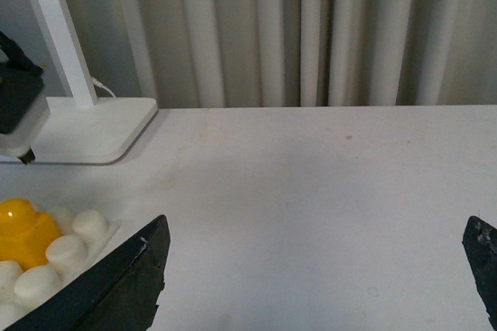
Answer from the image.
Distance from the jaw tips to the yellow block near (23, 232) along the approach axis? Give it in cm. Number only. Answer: 12.8
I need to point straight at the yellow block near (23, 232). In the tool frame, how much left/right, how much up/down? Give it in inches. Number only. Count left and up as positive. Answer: [+8.1, -5.0]
